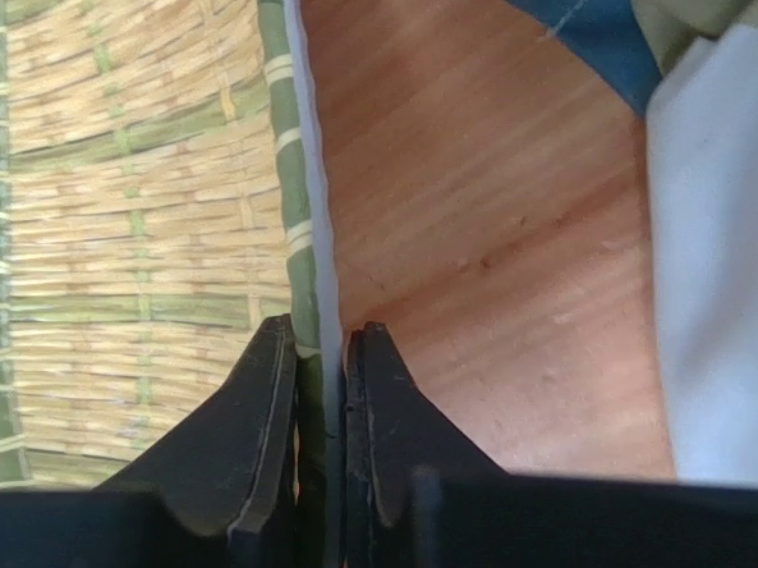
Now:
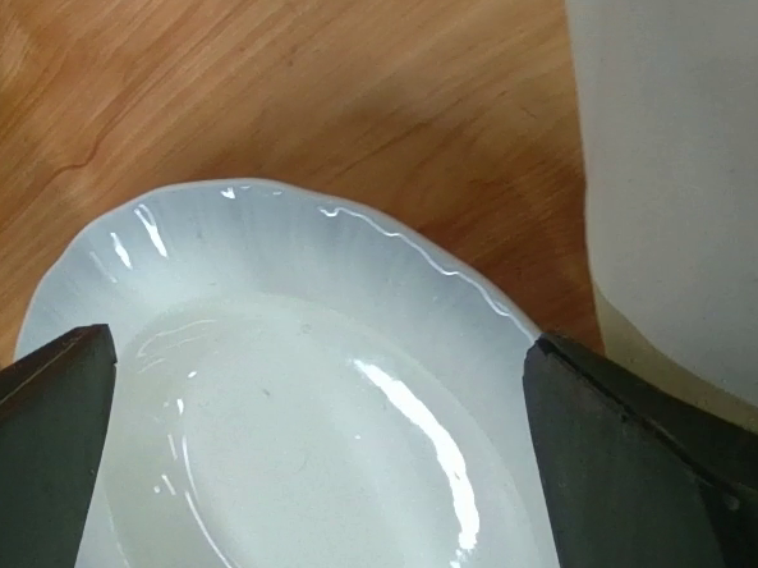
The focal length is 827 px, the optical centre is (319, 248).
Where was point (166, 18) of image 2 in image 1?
hidden
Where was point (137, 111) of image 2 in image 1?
hidden
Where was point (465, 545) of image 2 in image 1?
out of view
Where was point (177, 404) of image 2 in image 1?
out of view
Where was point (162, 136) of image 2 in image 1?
hidden
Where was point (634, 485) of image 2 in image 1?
on the gripper
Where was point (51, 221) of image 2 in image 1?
hidden
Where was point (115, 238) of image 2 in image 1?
out of view
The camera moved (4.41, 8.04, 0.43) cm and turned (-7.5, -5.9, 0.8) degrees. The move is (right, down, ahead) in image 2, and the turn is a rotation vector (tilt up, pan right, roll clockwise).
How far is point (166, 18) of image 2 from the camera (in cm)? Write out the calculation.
In image 1: hidden, so can't triangulate
Estimated depth ≈ 25.1 cm
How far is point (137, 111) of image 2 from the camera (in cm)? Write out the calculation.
In image 1: hidden, so can't triangulate
Estimated depth ≈ 26.6 cm
